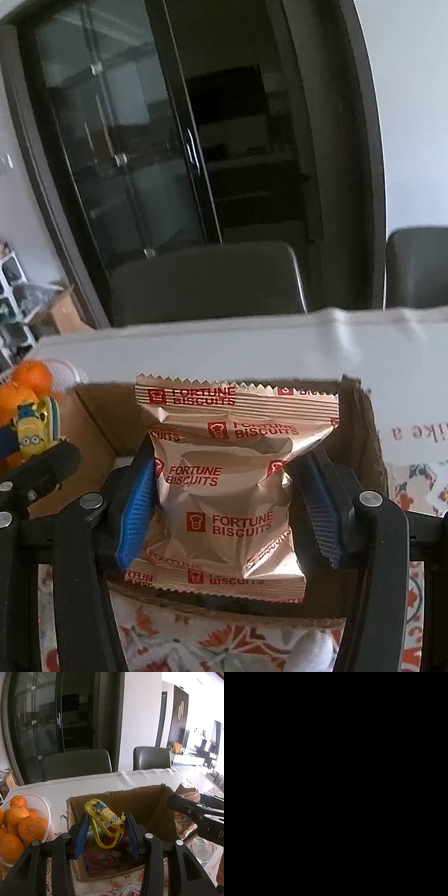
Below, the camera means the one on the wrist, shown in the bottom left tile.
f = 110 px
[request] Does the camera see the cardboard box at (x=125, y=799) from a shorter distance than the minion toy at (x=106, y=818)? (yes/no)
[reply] no
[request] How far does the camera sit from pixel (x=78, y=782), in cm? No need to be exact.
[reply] 47 cm.
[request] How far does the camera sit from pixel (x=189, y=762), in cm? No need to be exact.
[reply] Maybe 253 cm.
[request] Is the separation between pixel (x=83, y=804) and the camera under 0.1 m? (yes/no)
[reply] no
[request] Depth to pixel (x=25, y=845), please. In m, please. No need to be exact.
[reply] Looks like 0.15 m.
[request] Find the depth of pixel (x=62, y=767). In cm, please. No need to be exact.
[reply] The camera is 48 cm from pixel (x=62, y=767).
